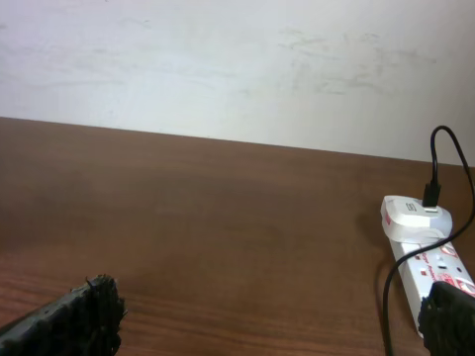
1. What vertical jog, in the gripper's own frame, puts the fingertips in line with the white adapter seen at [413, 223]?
down: 118 mm
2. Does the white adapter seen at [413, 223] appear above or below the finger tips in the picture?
above
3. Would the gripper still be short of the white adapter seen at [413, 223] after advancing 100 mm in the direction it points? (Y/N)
Y
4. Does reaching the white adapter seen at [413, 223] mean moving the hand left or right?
right
